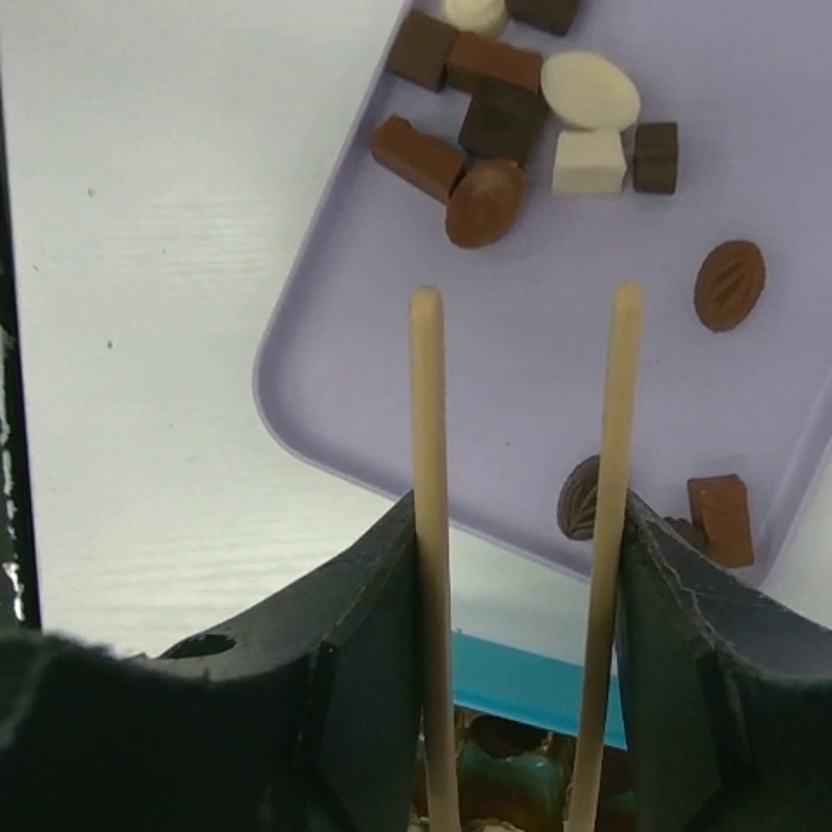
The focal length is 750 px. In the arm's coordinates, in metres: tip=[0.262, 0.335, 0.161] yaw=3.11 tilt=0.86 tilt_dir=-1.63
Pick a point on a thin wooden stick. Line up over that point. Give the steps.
Thin wooden stick: at (616, 441)
Spot straight below the gripper: (512, 449)
Offset right in the image: about 0.015 m
Offset up in the image: about 0.013 m
Image right, in the arm's axes = (cos(yaw), sin(yaw)) = (cos(3.11), sin(3.11)) = (-1.000, 0.032)
Image up, in the arm's axes = (-sin(yaw), cos(yaw)) = (-0.032, -1.000)
Move = offset right * image right + offset up * image up = 0.015 * (-1.000, 0.032) + 0.013 * (-0.032, -1.000) = (-0.015, -0.013) m
Goal = tip + move = (0.262, 0.335) + (-0.015, -0.013) = (0.247, 0.322) m
Distance to move = sqrt((-0.015)^2 + (-0.013)^2) = 0.01985 m
Lined up before moving (within 0.02 m)? 0.01985 < 0.02, so yes
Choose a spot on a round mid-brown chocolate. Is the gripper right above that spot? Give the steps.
Round mid-brown chocolate: at (484, 207)
Spot straight below the gripper: (512, 449)
Offset right in the image: about -0.011 m
Offset up in the image: about 0.092 m
Image right, in the arm's axes = (cos(yaw), sin(yaw)) = (cos(3.11), sin(3.11)) = (-1.000, 0.032)
Image up, in the arm's axes = (-sin(yaw), cos(yaw)) = (-0.032, -1.000)
Move = offset right * image right + offset up * image up = -0.011 * (-1.000, 0.032) + 0.092 * (-0.032, -1.000) = (0.008, -0.092) m
Goal = tip + move = (0.262, 0.335) + (0.008, -0.092) = (0.270, 0.243) m
Distance to move = sqrt(0.008^2 + (-0.092)^2) = 0.092 m
Lined up (within 0.02 m)? 0.092 >= 0.02, so no
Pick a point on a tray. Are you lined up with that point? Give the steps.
Tray: at (820, 91)
Spot straight below the gripper: (512, 449)
Offset right in the image: about 0.123 m
Offset up in the image: about 0.143 m
Image right, in the arm's axes = (cos(yaw), sin(yaw)) = (cos(3.11), sin(3.11)) = (-1.000, 0.032)
Image up, in the arm's axes = (-sin(yaw), cos(yaw)) = (-0.032, -1.000)
Move = offset right * image right + offset up * image up = 0.123 * (-1.000, 0.032) + 0.143 * (-0.032, -1.000) = (-0.128, -0.139) m
Goal = tip + move = (0.262, 0.335) + (-0.128, -0.139) = (0.134, 0.196) m
Distance to move = sqrt((-0.128)^2 + (-0.139)^2) = 0.189 m
Lined up (within 0.02 m)? 0.189 >= 0.02, so no
